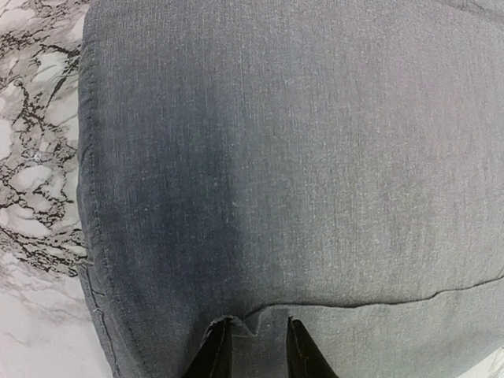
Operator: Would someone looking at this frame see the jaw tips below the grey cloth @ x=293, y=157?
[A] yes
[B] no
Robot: [A]
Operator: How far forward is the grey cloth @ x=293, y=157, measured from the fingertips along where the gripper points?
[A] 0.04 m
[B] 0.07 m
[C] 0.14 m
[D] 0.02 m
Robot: [A]
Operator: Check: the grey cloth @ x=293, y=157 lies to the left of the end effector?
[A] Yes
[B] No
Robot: [B]
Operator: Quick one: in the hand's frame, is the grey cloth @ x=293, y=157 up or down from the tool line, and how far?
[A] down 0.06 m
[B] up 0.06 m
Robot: [B]
